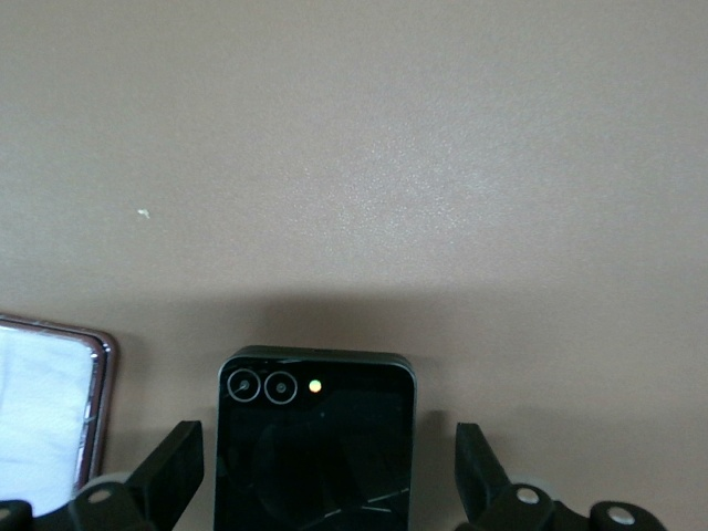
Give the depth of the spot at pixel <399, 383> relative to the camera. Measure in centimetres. roughly 15.1 centimetres
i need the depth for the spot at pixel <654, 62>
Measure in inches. roughly 6.3 inches
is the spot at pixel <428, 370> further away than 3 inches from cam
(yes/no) yes
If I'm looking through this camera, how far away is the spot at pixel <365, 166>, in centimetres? roughly 16.4 centimetres
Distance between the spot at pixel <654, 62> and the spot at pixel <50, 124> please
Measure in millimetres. roughly 232 millimetres
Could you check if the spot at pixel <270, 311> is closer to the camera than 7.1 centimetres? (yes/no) no
